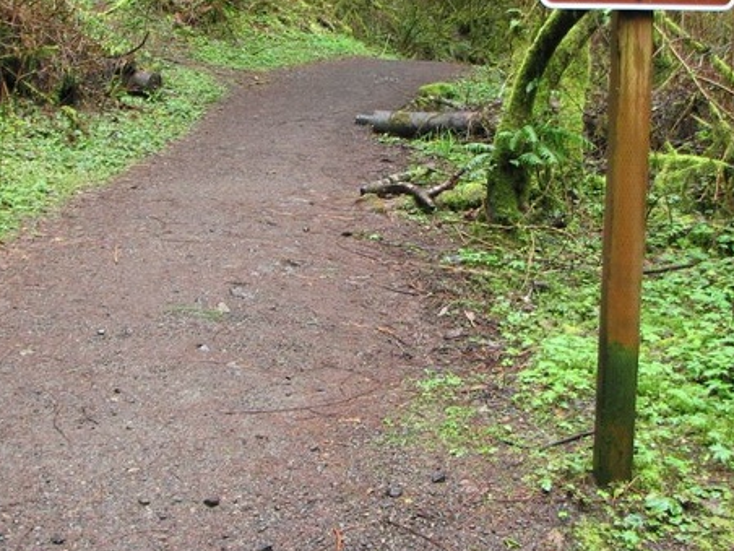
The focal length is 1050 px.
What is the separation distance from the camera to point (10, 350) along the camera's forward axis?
5.43 m

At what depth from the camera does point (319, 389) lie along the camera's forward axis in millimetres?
5124

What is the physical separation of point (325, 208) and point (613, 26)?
472 cm

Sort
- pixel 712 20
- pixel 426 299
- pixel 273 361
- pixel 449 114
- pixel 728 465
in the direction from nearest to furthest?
1. pixel 728 465
2. pixel 273 361
3. pixel 426 299
4. pixel 712 20
5. pixel 449 114

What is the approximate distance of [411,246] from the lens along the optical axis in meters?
7.35

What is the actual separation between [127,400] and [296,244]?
256cm

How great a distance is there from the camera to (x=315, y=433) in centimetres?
467

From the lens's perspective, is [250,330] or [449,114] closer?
[250,330]

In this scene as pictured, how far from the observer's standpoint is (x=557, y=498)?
416cm

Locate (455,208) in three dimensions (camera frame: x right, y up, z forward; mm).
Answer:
(678, 512, 8036)

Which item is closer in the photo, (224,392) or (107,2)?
(224,392)

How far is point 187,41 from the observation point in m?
15.6

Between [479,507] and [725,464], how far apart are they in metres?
1.07

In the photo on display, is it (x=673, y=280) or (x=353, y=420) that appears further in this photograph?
(x=673, y=280)

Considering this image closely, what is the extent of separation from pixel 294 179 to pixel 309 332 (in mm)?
3672

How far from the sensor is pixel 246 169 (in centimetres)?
961

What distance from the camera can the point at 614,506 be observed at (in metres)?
4.08

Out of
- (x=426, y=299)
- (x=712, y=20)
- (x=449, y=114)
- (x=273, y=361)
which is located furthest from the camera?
(x=449, y=114)

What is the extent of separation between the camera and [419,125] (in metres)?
11.0

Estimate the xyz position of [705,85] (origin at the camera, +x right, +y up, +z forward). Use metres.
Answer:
(2.34, 1.31, 7.17)

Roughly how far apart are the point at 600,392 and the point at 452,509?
0.72 m

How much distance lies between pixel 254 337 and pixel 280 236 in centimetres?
186

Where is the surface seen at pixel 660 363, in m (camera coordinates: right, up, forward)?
(1.46, -0.43, 5.28)
